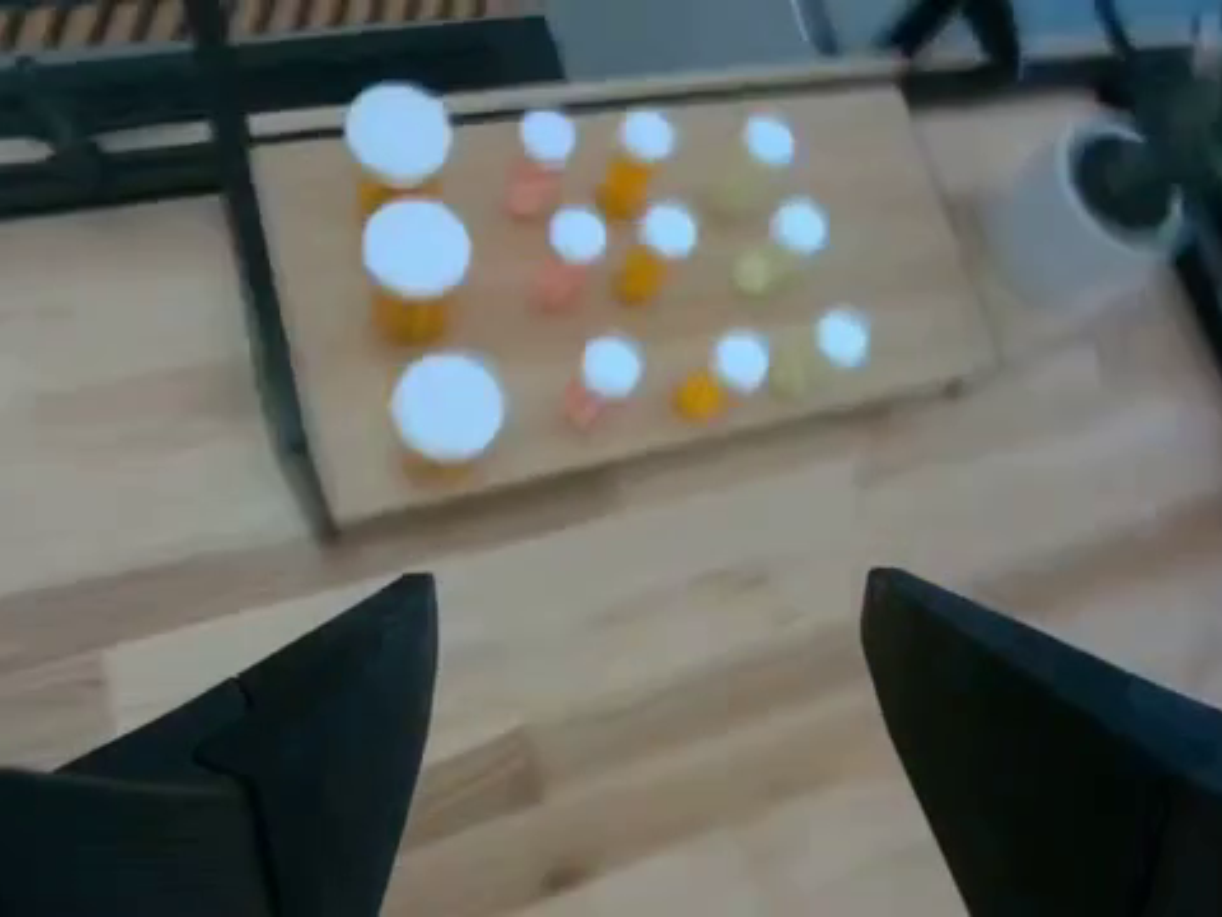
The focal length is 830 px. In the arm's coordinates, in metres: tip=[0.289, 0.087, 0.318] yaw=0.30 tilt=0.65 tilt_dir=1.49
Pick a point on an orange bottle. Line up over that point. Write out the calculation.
Orange bottle: at (647, 138)
Spot straight below the gripper: (421, 659)
Offset right in the image ≈ 0.085 m
Offset up in the image ≈ 0.238 m
Image right, in the arm's axes = (cos(yaw), sin(yaw)) = (cos(0.30), sin(0.30)) = (0.955, 0.296)
Image up, in the arm's axes = (-sin(yaw), cos(yaw)) = (-0.296, 0.955)
Move = offset right × image right + offset up × image up = 0.085 × (0.955, 0.296) + 0.238 × (-0.296, 0.955) = (0.011, 0.252) m
Goal = tip + move = (0.289, 0.087) + (0.011, 0.252) = (0.300, 0.339) m
Length of the move = √(0.011² + 0.252²) = 0.252 m
Lined up already (within 0.02 m)? 0.252 ≥ 0.02, so no
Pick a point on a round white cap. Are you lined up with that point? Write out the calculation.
Round white cap: at (416, 238)
Spot straight below the gripper: (421, 659)
Offset right in the image ≈ -0.019 m
Offset up in the image ≈ 0.171 m
Image right, in the arm's axes = (cos(yaw), sin(yaw)) = (cos(0.30), sin(0.30)) = (0.955, 0.296)
Image up, in the arm's axes = (-sin(yaw), cos(yaw)) = (-0.296, 0.955)
Move = offset right × image right + offset up × image up = -0.019 × (0.955, 0.296) + 0.171 × (-0.296, 0.955) = (-0.069, 0.158) m
Goal = tip + move = (0.289, 0.087) + (-0.069, 0.158) = (0.220, 0.245) m
Length of the move = √((-0.069)² + 0.158²) = 0.172 m
Lined up (within 0.02 m)? 0.172 ≥ 0.02, so no
